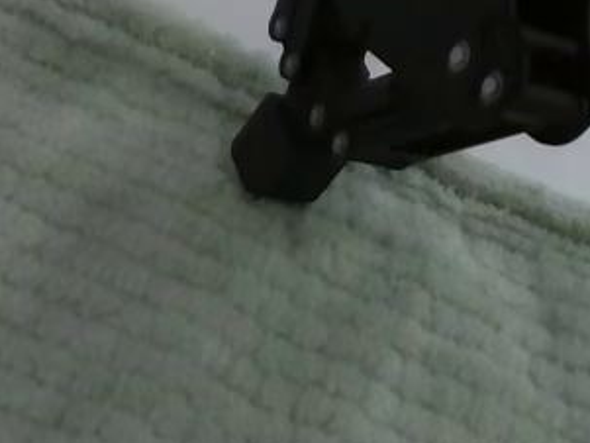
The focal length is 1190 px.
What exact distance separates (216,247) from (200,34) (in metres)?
0.060

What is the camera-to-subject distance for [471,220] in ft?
0.938

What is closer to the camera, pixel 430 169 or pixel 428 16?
pixel 428 16

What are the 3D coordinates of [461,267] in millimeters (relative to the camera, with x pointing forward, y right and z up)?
(276, 38, -11)

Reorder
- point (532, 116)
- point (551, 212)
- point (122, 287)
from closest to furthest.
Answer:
point (532, 116), point (122, 287), point (551, 212)

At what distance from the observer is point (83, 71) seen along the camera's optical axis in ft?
0.938

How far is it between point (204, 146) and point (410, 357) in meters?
0.070

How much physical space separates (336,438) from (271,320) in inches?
1.18

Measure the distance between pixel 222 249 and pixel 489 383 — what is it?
0.064 metres

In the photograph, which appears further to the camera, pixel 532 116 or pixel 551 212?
pixel 551 212

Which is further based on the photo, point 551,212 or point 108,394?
point 551,212

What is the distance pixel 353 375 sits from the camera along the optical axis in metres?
0.250

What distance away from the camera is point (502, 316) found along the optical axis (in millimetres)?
270

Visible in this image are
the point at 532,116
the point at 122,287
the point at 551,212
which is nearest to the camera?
the point at 532,116

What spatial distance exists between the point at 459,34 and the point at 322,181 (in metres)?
0.060

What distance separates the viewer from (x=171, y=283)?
0.254m

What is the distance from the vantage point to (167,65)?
291 mm

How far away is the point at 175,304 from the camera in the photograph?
0.822 ft

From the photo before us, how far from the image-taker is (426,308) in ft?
0.872

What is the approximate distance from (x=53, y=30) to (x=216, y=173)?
55 millimetres

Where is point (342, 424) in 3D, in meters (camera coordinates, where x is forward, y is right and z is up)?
(0.242, 0.010, -0.041)

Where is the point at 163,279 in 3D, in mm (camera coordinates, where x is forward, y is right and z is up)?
(254, -28, -12)

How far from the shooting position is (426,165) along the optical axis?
0.291 metres
